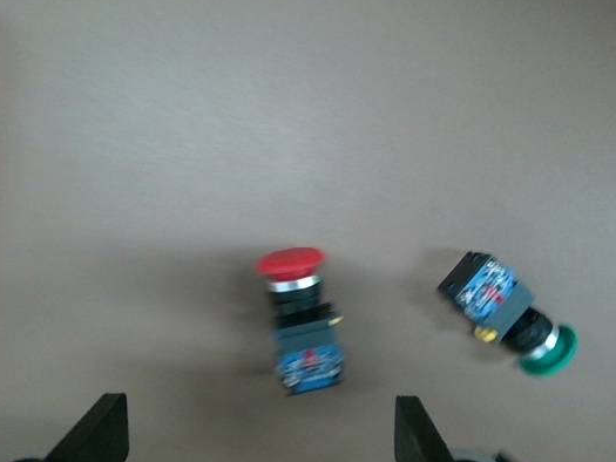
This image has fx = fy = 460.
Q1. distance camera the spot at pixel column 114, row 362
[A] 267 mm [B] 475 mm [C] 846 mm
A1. A

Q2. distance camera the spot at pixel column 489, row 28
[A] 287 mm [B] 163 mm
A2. A

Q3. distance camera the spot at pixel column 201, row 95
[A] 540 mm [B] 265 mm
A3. B

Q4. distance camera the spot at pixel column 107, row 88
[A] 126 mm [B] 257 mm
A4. B

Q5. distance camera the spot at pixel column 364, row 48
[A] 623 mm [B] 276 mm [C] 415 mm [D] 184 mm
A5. B

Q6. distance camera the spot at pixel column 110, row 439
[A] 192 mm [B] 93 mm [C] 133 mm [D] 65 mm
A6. C

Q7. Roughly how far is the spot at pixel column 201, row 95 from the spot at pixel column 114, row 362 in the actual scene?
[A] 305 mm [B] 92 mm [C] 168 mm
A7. C

